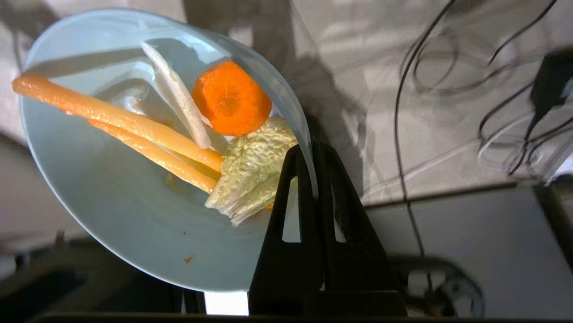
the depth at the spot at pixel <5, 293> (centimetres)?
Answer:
About 29 centimetres from the camera.
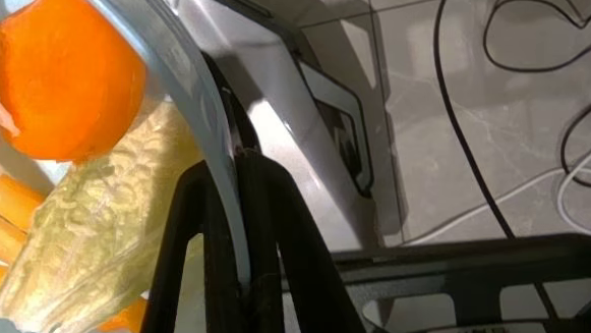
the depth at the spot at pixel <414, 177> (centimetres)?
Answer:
About 118 centimetres from the camera.
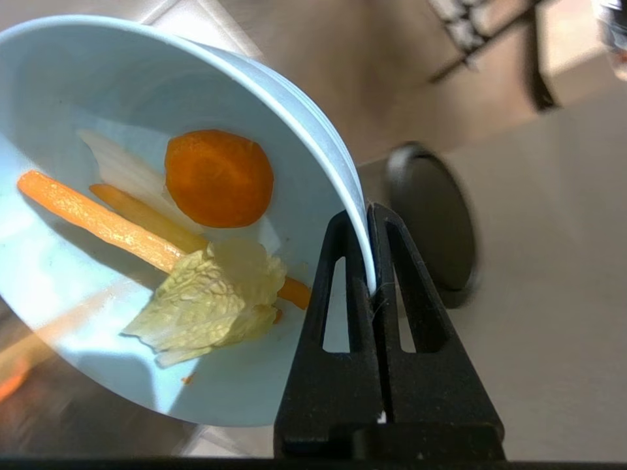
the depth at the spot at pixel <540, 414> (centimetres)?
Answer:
About 40 centimetres from the camera.
